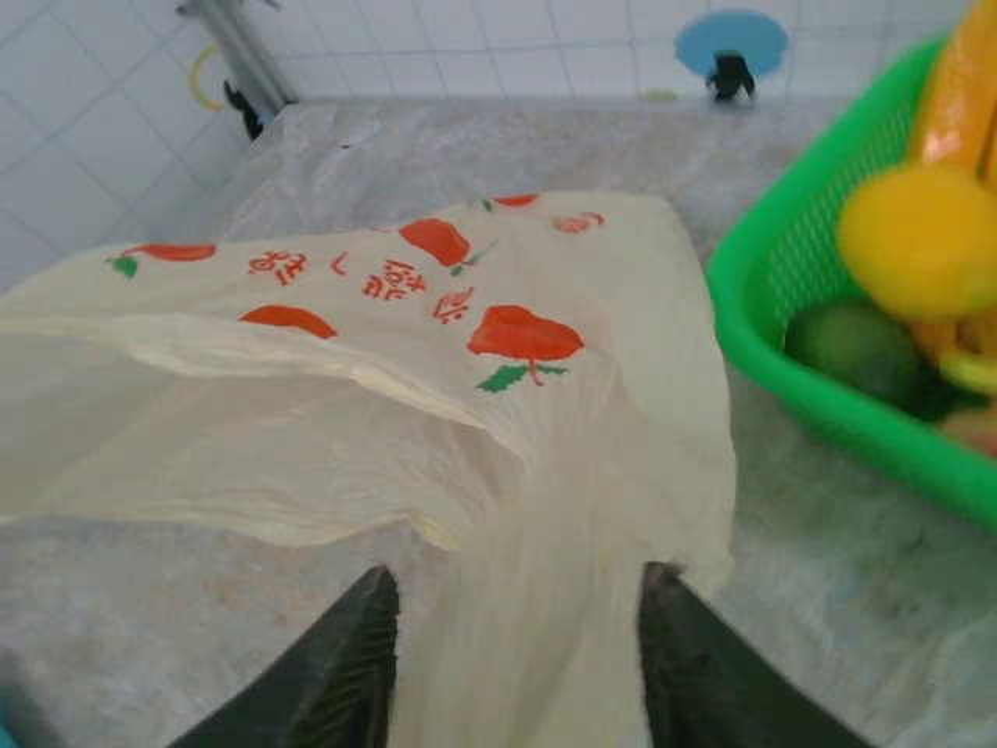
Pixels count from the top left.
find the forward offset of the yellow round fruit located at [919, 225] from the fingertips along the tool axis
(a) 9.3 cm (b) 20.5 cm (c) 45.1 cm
b

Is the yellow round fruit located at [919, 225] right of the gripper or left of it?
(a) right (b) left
a

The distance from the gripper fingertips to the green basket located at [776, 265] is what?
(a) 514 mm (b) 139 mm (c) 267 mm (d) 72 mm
c

